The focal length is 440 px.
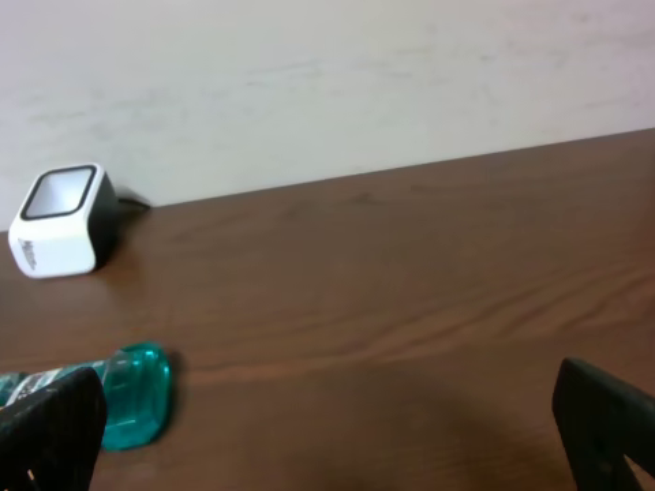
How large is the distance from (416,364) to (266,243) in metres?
0.23

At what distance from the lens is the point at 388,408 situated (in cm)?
28.1

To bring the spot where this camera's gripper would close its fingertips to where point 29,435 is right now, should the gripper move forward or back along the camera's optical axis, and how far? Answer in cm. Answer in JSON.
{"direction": "back", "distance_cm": 2.5}

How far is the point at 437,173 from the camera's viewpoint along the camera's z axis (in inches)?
22.31

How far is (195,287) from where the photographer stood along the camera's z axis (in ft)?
1.39

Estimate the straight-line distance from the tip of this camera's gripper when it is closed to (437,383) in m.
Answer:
0.22

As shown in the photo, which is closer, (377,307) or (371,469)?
(371,469)

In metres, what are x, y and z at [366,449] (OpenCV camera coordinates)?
(0.023, 0.120, 0.260)

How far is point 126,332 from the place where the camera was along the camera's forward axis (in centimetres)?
38.1

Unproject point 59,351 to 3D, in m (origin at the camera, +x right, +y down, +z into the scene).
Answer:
(-0.229, 0.090, 0.372)

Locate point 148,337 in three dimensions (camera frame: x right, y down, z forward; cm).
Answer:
(-15.2, 7.8, 37.2)

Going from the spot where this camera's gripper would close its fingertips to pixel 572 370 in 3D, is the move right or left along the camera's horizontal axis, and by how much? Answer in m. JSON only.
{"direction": "right", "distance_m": 0.051}

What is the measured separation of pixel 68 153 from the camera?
1.800 feet

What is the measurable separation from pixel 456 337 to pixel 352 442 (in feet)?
0.37

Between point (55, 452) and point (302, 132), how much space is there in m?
0.52

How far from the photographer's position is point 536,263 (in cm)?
38.5

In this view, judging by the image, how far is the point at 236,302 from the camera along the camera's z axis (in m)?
0.40

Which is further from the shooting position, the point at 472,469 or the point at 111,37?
the point at 111,37

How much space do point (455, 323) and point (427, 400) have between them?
0.07 m

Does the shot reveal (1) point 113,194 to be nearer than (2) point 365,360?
No

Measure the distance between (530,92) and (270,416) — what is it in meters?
0.50

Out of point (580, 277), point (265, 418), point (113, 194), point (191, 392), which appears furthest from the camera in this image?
point (113, 194)

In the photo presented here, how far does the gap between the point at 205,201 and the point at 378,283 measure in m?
0.30

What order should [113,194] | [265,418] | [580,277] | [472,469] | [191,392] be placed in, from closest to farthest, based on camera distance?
[472,469], [265,418], [191,392], [580,277], [113,194]

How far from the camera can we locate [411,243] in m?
0.44

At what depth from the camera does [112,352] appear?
361mm

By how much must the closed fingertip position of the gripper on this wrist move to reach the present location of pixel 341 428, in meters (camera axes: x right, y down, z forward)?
(0.010, 0.079, 0.178)
